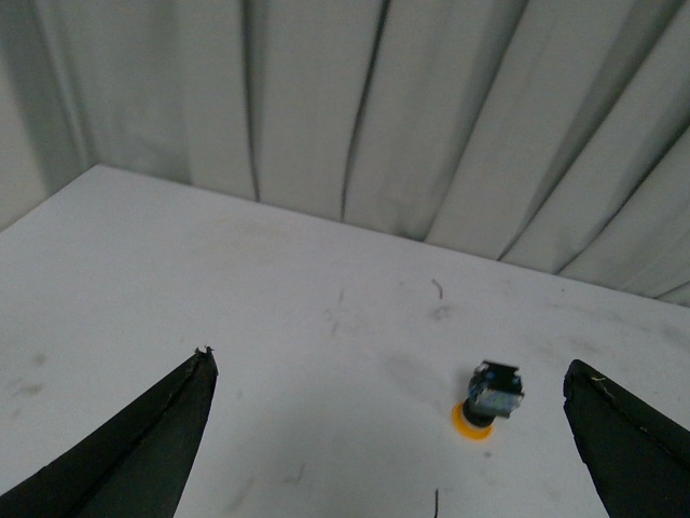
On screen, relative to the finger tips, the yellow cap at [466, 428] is lower.
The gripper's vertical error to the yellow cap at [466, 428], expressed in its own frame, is 25.7 cm down.
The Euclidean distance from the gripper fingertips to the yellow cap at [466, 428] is 33.4 cm.
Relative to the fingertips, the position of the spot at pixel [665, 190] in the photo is higher.
